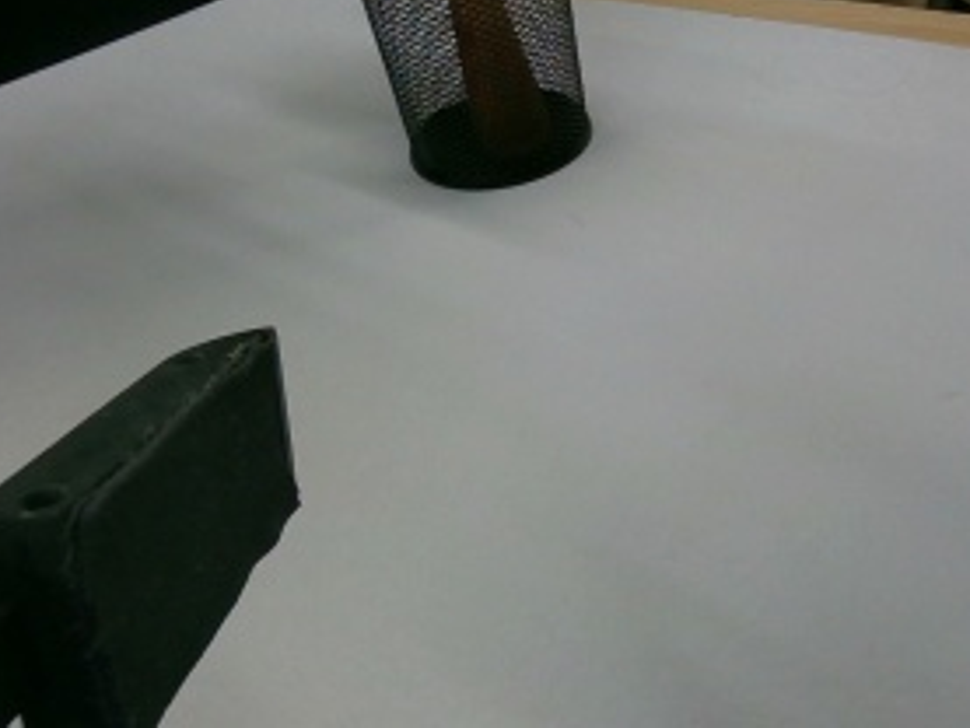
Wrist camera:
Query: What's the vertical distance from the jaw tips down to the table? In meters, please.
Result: ~0.084 metres
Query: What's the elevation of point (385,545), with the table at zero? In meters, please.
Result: ~0.000 metres
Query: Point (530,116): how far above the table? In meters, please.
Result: ~0.026 metres
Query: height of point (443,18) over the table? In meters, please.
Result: ~0.071 metres
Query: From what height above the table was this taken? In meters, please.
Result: ~0.162 metres
